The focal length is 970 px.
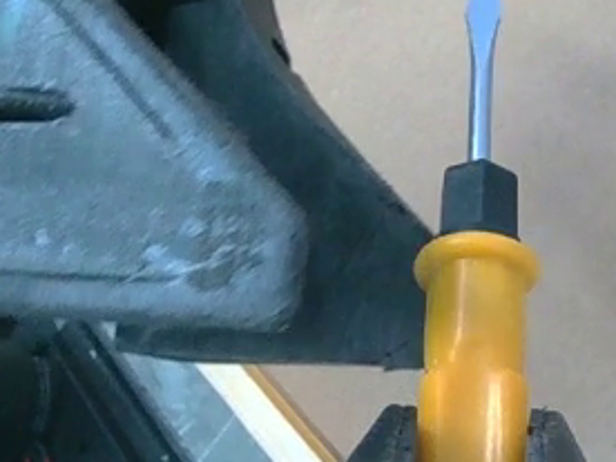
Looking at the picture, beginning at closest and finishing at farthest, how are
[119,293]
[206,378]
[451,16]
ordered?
[119,293]
[451,16]
[206,378]

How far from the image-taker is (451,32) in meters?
0.364

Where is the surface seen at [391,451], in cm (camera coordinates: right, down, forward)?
(1.0, 2.8, 12.0)

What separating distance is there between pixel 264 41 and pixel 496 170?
64mm

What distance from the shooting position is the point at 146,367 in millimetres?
445

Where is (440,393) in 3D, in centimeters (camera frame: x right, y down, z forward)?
(1.8, 2.2, 13.1)

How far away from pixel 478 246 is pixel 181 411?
29.9cm

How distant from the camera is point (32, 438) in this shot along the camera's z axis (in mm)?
454

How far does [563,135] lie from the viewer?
0.318 metres

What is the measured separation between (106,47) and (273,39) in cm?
8.8

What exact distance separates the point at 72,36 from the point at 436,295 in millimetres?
59

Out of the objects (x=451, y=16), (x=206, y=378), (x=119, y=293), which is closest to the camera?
(x=119, y=293)

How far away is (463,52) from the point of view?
1.175 ft

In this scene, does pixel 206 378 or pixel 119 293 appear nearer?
pixel 119 293

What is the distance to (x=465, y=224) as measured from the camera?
0.148m

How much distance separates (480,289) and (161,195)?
0.165 feet

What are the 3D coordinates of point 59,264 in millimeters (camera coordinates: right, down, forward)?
(-27, 4, 115)

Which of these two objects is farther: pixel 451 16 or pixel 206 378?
pixel 206 378

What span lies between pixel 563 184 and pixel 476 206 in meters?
0.175

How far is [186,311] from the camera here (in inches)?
4.21

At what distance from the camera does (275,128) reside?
7.26 inches

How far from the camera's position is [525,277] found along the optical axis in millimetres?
144
